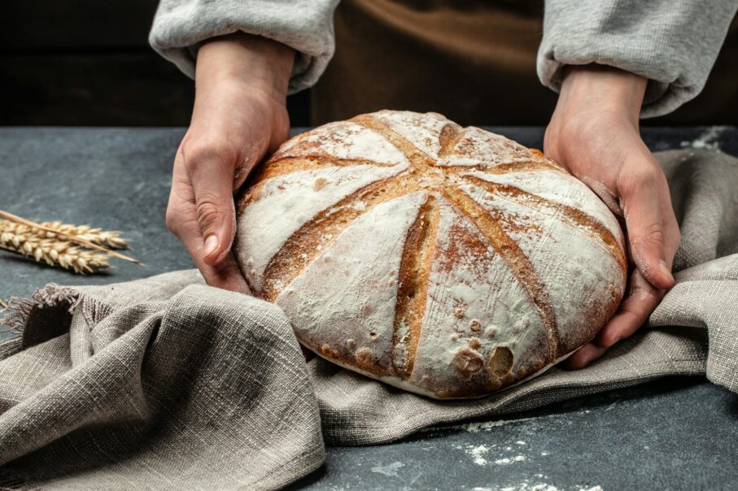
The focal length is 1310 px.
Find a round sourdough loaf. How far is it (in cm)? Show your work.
Pixel: (430, 250)
Edge pixels: (237, 210), (621, 293)
Span in pixels = sqrt((621 - 237)^2 + (293 - 210)^2) = 393 px
Real span ≈ 24.5 cm
Distance = focal length * real span / span in pixels = 1310 * 24.5 / 393 = 81.7 cm
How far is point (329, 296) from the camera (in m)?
0.803
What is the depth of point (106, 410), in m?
0.717
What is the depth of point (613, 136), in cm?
92.3
